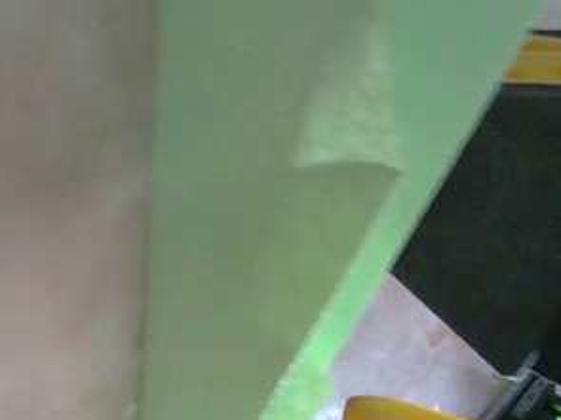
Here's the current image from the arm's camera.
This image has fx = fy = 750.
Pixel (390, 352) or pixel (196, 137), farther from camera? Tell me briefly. Pixel (390, 352).
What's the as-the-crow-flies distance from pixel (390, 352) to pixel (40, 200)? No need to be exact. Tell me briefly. About 0.16 m.
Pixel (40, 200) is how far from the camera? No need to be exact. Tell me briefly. Around 0.11 m.
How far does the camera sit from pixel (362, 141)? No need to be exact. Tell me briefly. Maybe 0.12 m.
